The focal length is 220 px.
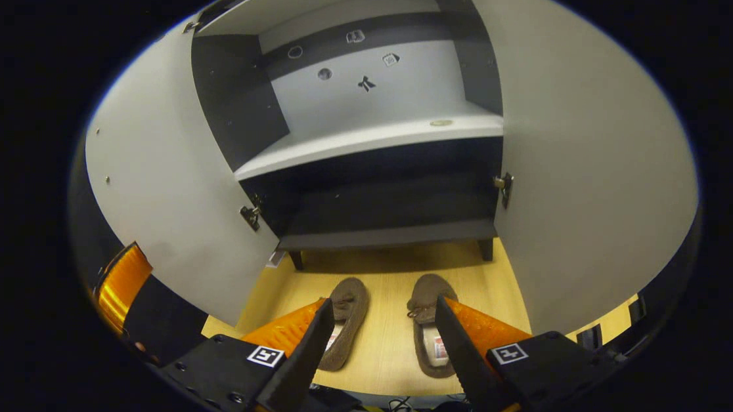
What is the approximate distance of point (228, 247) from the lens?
30.5 centimetres

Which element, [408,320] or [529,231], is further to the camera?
[408,320]

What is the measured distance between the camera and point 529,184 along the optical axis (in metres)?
0.185

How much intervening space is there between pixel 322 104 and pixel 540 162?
0.519 metres

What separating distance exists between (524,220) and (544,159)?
0.098 meters

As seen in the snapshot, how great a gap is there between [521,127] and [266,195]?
1.559ft

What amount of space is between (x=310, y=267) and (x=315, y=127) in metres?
0.430

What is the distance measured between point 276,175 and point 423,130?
0.374m

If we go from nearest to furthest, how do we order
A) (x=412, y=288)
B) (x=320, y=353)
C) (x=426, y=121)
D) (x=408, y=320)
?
(x=320, y=353), (x=426, y=121), (x=408, y=320), (x=412, y=288)

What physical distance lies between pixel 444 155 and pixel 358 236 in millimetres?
340

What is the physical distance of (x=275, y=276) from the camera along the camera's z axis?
50.2 cm

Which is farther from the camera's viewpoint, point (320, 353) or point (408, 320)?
point (408, 320)

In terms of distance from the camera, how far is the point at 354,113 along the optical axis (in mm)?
502

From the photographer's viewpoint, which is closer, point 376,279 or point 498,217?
point 498,217

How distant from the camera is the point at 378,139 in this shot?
26.6 cm

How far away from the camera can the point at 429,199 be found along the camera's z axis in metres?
0.447

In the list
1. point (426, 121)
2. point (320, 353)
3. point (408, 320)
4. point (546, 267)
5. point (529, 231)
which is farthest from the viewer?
point (408, 320)

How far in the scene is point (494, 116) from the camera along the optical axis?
25.5cm

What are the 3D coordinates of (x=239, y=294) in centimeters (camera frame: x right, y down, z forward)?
(-23.0, 17.4, 29.2)

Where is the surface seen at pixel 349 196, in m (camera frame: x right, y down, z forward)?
(-0.043, -0.028, 0.541)

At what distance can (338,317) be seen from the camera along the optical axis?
30.4 cm

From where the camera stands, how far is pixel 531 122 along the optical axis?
150 mm

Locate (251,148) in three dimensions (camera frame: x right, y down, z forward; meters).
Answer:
(-0.258, -0.146, 0.405)
